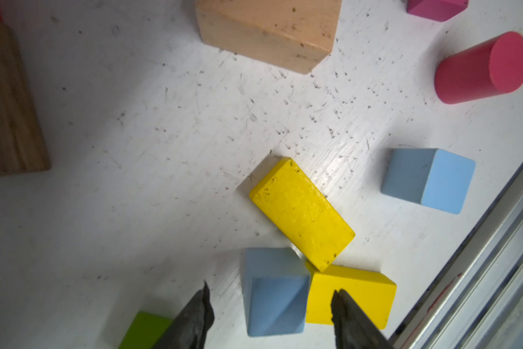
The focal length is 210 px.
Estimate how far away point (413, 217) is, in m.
0.15
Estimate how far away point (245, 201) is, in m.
0.12
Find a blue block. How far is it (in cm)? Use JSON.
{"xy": [429, 176], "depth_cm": 11.1}
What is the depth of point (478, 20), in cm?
14.0
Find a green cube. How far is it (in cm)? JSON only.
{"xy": [149, 326], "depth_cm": 11.2}
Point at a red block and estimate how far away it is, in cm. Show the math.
Pixel: (486, 71)
Edge pixels: (473, 47), (493, 96)
Size in the image = sqrt((493 - 473)**2 + (96 - 47)**2) = 53 px
Actual size ~ 2.9 cm
Depth = focal length * actual size / size in the image = 210 * 2.9 / 53 = 11.5 cm
